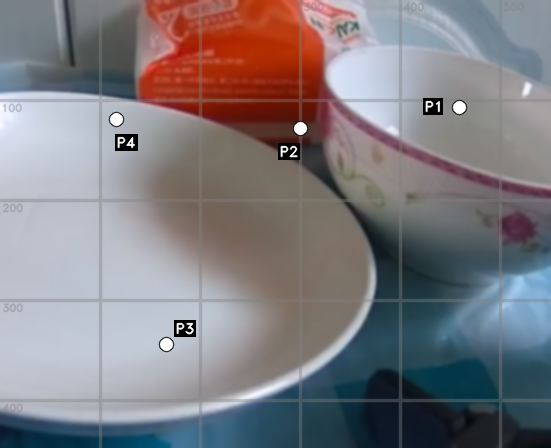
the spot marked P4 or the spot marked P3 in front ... The spot marked P3.
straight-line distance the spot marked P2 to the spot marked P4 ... 8.6 cm.
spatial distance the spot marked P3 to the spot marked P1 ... 17.1 cm.
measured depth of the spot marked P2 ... 25.1 cm.
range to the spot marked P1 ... 23.6 cm.
